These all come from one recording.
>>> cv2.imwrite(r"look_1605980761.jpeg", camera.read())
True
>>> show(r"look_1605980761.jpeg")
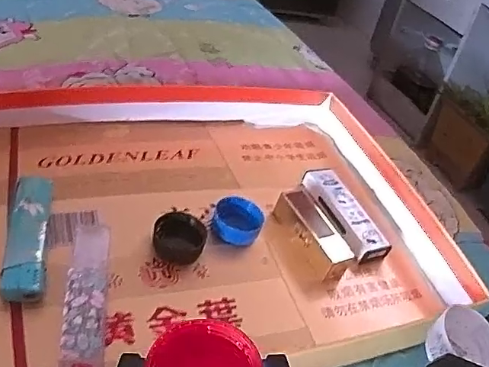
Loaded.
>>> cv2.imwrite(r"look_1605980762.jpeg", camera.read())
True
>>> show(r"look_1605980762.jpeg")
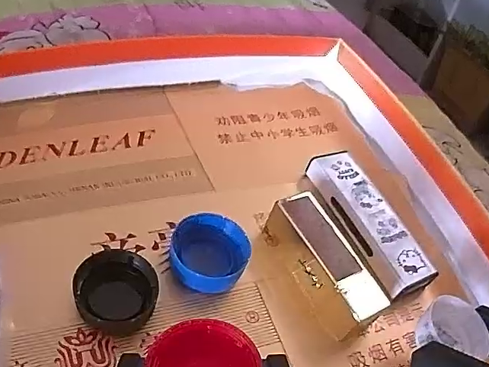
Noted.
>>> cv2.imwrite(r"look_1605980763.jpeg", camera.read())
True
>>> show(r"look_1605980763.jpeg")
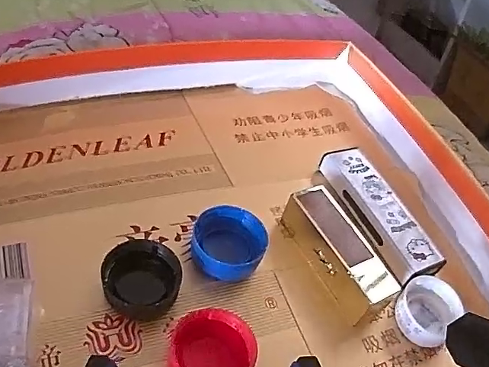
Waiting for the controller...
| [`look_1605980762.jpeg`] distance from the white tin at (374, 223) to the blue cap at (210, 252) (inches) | 3 |
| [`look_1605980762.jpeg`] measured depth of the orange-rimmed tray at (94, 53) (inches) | 9 |
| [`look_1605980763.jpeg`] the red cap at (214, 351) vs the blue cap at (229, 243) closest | red cap |
